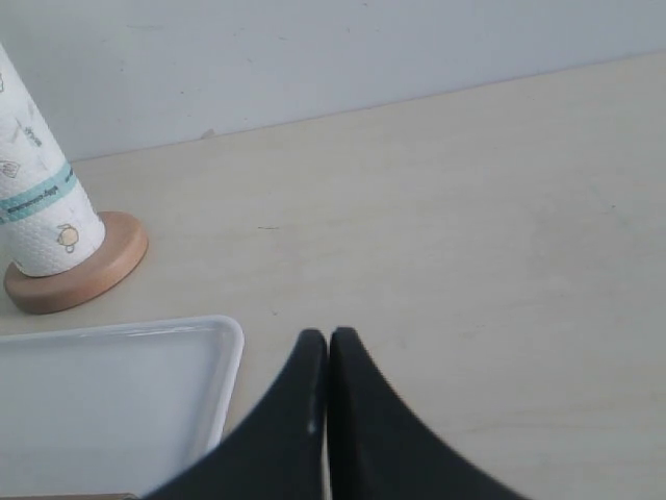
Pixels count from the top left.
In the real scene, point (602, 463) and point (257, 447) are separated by 253 millimetres, point to point.
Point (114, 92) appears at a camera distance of 661 millimetres.
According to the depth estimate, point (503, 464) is 269 millimetres from the camera.
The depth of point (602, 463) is 259 millimetres.
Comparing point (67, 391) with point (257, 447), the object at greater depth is point (67, 391).
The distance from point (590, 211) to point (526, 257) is 77 millimetres.
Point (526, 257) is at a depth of 389 millimetres.
